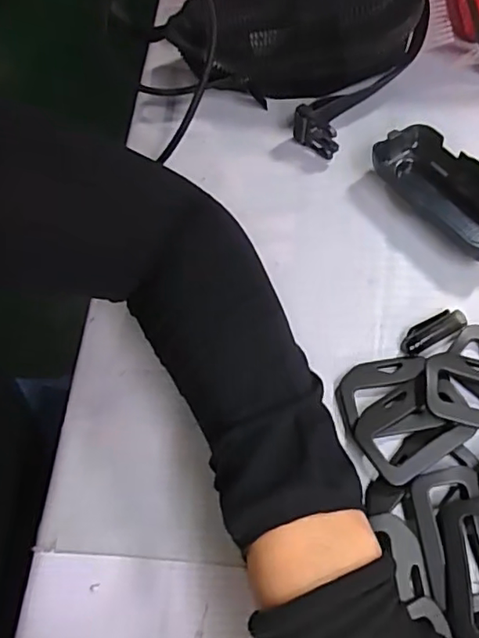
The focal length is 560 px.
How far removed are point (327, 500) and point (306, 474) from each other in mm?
13

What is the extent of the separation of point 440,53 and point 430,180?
14.7cm

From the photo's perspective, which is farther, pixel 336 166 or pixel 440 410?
pixel 336 166

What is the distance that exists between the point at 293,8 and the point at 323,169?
0.118 metres

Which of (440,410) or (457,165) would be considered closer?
(440,410)

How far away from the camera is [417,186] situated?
373mm

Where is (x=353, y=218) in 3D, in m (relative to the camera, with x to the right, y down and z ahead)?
(0.078, -0.070, 0.366)

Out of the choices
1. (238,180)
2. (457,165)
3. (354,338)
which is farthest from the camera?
(238,180)

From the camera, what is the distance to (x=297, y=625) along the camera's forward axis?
0.206 meters

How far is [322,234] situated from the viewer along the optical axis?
362mm

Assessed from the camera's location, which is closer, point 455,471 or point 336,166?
point 455,471

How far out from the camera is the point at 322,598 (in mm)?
206

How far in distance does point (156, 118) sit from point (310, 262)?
180mm

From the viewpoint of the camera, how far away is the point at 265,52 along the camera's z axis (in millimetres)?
388

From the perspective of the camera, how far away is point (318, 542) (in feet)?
0.713

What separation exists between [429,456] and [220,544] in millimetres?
111

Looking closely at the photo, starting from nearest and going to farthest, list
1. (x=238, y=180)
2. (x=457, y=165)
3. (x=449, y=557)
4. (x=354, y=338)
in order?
(x=449, y=557) → (x=354, y=338) → (x=457, y=165) → (x=238, y=180)

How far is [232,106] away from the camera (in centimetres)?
42.6

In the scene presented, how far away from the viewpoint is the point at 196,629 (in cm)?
27.2

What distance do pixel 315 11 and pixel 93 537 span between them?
0.354 m

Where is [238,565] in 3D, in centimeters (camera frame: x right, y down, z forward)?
(0.2, 11.5, 28.1)

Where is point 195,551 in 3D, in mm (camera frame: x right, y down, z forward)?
(-19, 110, 287)

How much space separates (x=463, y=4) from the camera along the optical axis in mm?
438
